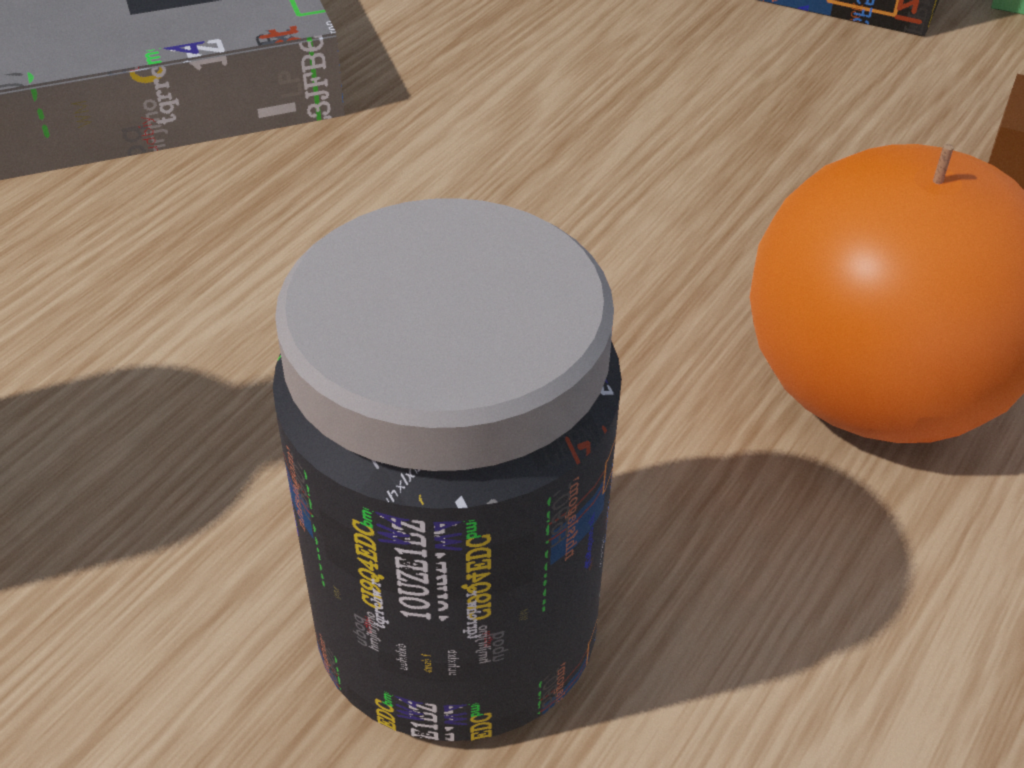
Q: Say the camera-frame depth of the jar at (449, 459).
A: The camera is 218 mm from the jar at (449, 459).
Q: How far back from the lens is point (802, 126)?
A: Depth: 460 mm.
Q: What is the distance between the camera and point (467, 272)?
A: It's roughly 237 mm from the lens.
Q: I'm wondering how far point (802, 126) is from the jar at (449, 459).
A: Around 288 mm.
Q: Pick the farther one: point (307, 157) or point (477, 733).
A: It would be point (307, 157).
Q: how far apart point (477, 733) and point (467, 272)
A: About 107 mm.
